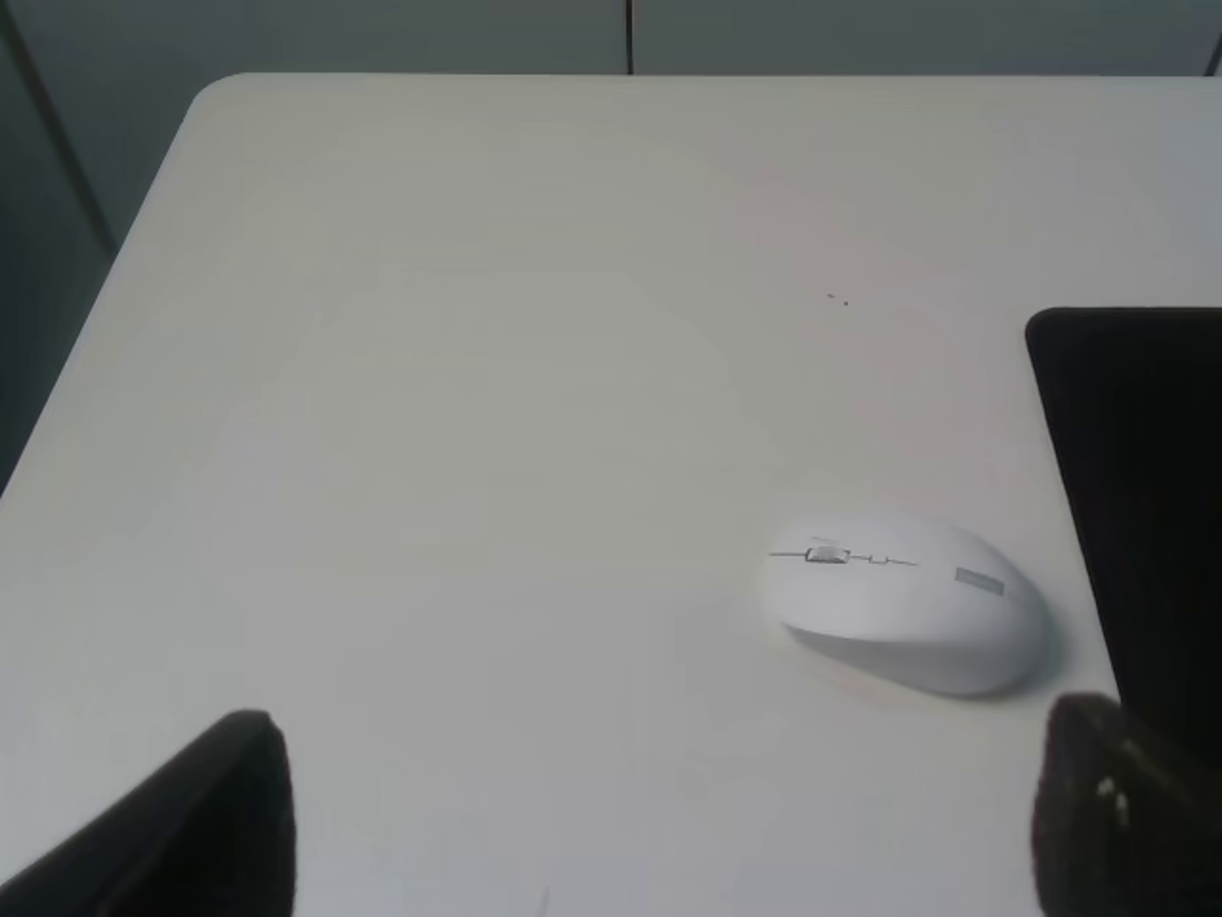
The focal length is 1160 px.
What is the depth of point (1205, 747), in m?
0.40
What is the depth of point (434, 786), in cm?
40.1
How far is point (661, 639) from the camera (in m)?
0.44
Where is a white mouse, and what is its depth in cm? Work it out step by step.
Position in the image: (902, 597)
Endpoints: (771, 552), (1042, 643)
Size in the image = √((1042 − 771)² + (643 − 552)²) = 286 px
Real size ≈ 10.2 cm
Distance = focal length × real size / size in the image = 1160 × 10.2 / 286 = 41.4 cm
